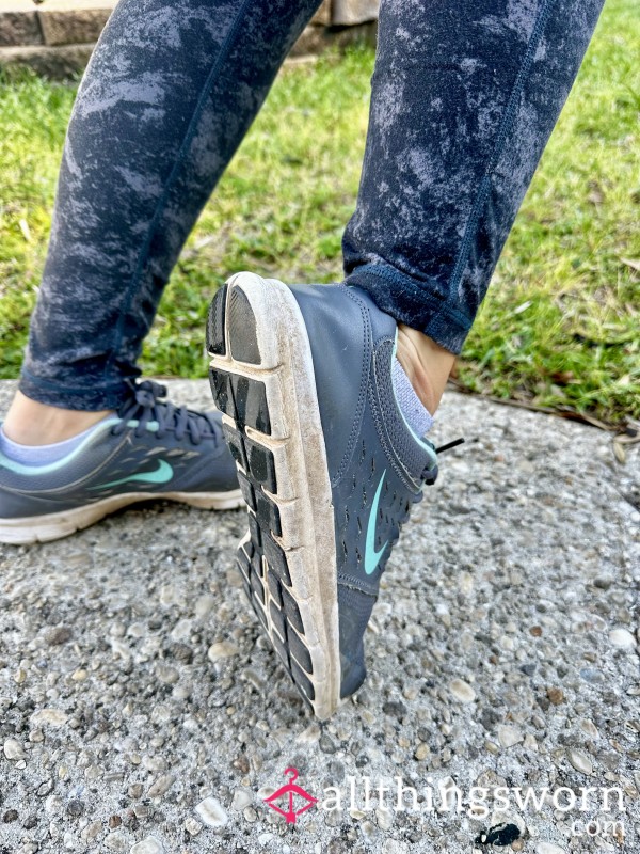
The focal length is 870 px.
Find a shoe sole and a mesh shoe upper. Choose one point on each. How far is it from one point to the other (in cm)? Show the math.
Shoe sole: pixel (281, 478), depth ≈ 47.0 cm
Mesh shoe upper: pixel (363, 449), depth ≈ 50.7 cm
Gap in the image plane ≈ 4.8 cm
Depth gap = 50.7 - 47.0 = 3.7 cm
Straight-line distance = √(gap in the image plane² + depth gap²) = √(4.8² + 3.7²) = 6.1 cm
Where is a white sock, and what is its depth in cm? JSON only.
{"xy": [410, 401], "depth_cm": 52.2}
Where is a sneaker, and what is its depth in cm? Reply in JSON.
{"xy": [316, 465], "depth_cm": 48.5}
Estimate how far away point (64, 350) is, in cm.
60.9
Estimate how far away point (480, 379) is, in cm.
90.3
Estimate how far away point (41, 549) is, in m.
0.68
